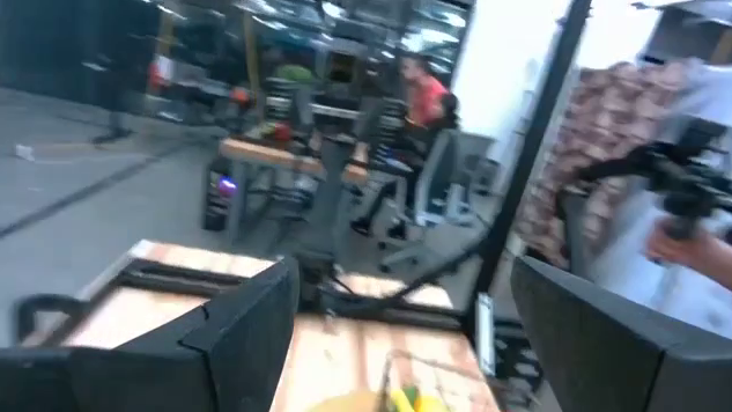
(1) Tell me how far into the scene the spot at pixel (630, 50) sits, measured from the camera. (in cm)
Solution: about 365 centimetres
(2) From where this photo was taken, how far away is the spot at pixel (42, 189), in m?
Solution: about 2.86 metres
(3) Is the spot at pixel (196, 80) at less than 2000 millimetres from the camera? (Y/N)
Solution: N
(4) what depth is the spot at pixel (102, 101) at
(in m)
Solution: about 4.29 metres
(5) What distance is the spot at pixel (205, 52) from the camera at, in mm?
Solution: about 4259 millimetres
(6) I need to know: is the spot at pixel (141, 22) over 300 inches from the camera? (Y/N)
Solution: N
